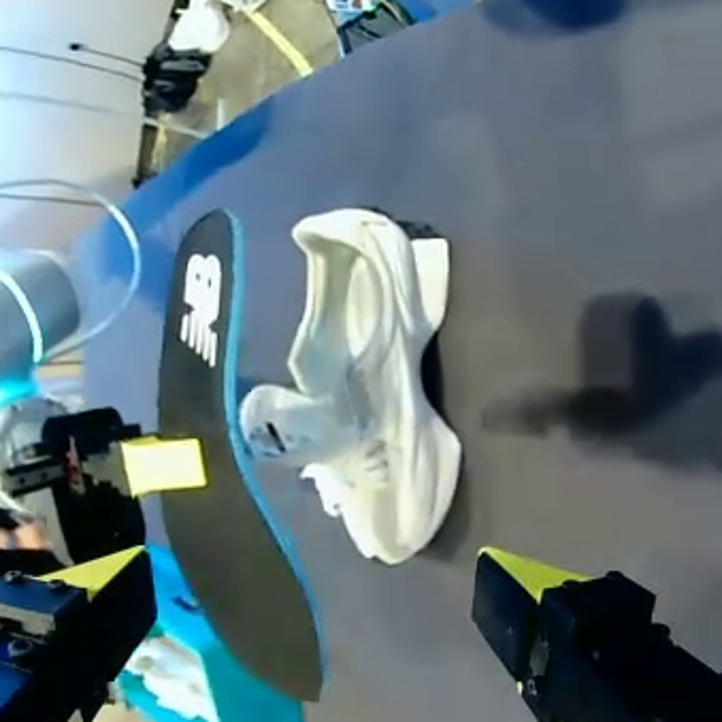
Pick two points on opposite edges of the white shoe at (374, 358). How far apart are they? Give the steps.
Physical size ≈ 22.3 cm
Endpoints: (329, 510), (410, 238)
Apparent size = √((410 − 329)² + (510 − 238)²) = 284 px
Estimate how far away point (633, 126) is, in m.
0.234
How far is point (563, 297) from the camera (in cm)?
29.4
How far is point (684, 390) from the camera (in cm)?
23.5
